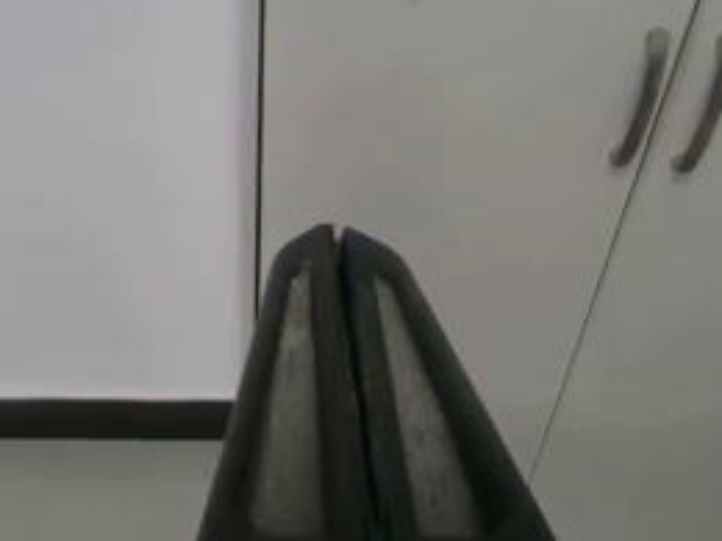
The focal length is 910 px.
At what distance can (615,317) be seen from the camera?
0.596m

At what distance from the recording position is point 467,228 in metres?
0.532

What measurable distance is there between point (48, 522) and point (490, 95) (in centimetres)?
65.9

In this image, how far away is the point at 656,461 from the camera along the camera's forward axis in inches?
27.57

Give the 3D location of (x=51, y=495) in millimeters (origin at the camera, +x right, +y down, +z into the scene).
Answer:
(-321, 233, 911)

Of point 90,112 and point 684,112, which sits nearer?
point 684,112

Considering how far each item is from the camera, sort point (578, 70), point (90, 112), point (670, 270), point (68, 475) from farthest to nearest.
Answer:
point (68, 475)
point (90, 112)
point (670, 270)
point (578, 70)

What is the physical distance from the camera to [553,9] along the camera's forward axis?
450 millimetres

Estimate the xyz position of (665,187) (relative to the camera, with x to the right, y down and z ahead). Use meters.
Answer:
(0.167, -0.046, 0.529)

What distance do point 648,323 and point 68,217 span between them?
1.591ft

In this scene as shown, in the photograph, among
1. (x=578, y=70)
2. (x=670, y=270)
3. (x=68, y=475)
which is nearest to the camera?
(x=578, y=70)

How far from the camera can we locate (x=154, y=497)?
925 mm

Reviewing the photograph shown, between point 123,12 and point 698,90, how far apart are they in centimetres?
40.7

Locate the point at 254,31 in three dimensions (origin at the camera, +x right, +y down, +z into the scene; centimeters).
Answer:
(-5.1, -11.2, 42.8)

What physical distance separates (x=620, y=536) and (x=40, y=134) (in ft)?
1.913

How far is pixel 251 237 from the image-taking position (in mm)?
510

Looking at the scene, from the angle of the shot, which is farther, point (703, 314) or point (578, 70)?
point (703, 314)

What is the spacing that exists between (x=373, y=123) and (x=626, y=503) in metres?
0.419

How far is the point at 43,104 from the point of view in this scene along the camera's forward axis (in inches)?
28.08

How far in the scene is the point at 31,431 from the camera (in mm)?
953

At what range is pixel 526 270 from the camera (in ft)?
1.838

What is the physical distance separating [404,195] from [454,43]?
3.62 inches

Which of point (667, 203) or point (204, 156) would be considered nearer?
point (667, 203)
